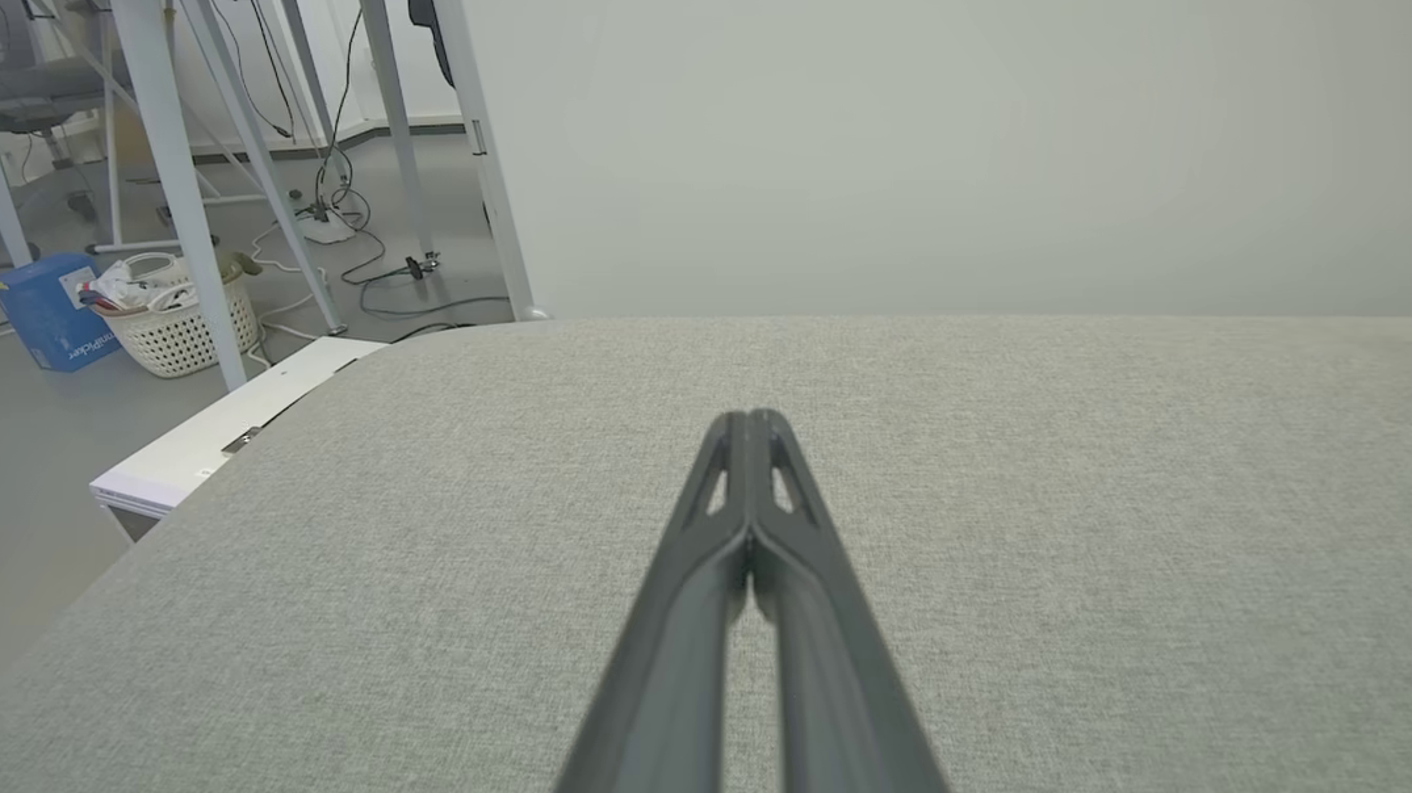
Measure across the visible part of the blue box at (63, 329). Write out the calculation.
Real size ≈ 22.4 cm
Opposite edges: (36, 261), (79, 368)
Size in pixels = √((79 - 36)² + (368 - 261)²) = 115 px
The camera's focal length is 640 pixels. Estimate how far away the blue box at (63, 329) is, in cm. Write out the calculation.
Depth = focal length × real size / size in pixels = 640 × 22.4 / 115 = 124.7 cm
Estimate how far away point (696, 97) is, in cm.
60.1
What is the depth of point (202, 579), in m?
0.28
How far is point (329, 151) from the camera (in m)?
2.39
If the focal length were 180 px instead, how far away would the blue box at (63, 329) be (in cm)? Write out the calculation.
Depth = focal length × real size / size in pixels = 180 × 22.4 / 115 = 35.1 cm
